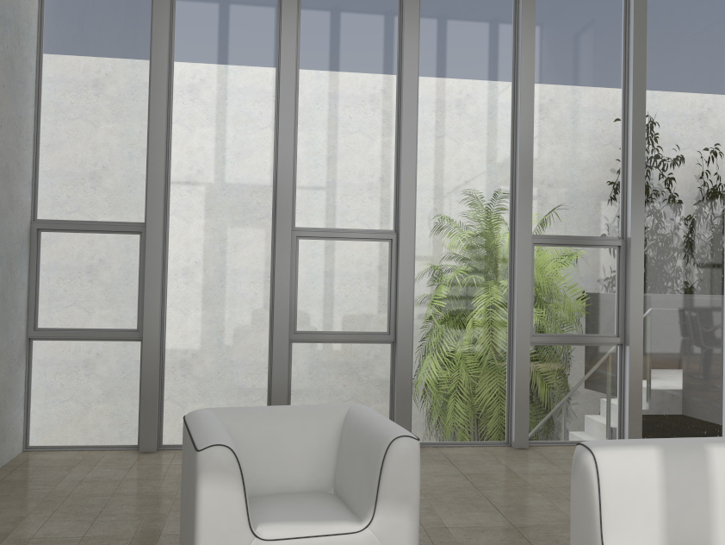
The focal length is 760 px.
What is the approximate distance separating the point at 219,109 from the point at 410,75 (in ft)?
4.74

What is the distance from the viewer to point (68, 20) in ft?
18.0

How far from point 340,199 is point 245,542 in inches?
135

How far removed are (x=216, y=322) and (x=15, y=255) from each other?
1.42 metres

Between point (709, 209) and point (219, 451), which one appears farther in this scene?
point (709, 209)

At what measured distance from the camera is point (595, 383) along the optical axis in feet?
19.6

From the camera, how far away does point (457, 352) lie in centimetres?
585

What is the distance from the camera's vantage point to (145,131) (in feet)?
18.2

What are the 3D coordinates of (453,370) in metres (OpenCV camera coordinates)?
(0.70, 0.75, 5.85)

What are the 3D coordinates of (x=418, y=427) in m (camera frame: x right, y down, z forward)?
(0.42, 1.17, 5.81)

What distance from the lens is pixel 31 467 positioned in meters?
4.98

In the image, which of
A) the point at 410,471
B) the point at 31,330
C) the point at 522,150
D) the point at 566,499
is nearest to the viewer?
the point at 410,471

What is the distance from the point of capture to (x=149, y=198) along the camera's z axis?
5453 mm

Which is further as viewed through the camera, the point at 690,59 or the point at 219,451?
the point at 690,59

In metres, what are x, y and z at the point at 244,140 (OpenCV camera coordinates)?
(-0.88, -0.97, 5.65)

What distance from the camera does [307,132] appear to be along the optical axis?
571cm

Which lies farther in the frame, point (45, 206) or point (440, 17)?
point (440, 17)

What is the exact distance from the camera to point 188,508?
2819 millimetres

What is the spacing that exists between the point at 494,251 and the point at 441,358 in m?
0.92

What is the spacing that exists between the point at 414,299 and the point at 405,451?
9.97 feet

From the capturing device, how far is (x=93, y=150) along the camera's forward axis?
217 inches

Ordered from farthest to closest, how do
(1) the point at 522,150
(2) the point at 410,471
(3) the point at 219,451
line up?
(1) the point at 522,150 → (2) the point at 410,471 → (3) the point at 219,451

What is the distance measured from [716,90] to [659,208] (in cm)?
109
